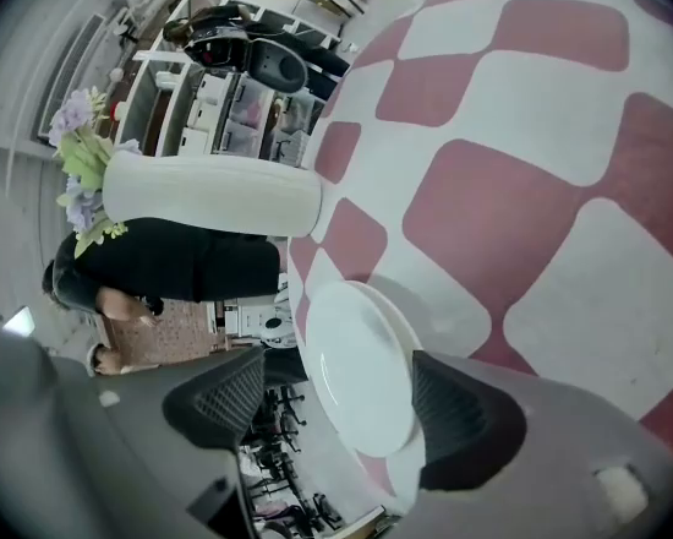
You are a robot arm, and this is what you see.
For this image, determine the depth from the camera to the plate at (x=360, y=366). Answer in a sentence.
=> Along the camera's viewing axis, the plate at (x=360, y=366) is 14.8 centimetres out.
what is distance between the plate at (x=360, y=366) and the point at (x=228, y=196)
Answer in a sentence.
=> As the crow flies, the plate at (x=360, y=366) to the point at (x=228, y=196) is 20.3 centimetres.
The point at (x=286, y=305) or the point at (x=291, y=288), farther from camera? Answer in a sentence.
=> Of the point at (x=286, y=305) and the point at (x=291, y=288), the one sitting further away is the point at (x=286, y=305).
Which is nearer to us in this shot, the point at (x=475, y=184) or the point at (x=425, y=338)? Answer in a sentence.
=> For the point at (x=475, y=184) versus the point at (x=425, y=338), closer to the camera is the point at (x=475, y=184).
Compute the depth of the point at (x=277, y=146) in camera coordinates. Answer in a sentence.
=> The point at (x=277, y=146) has a depth from the camera of 137.1 centimetres.
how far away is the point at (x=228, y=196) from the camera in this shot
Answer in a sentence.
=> As far as I can tell, the point at (x=228, y=196) is 16.3 centimetres from the camera.
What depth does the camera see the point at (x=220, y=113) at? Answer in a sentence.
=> In camera coordinates, the point at (x=220, y=113) has a depth of 113.1 centimetres.
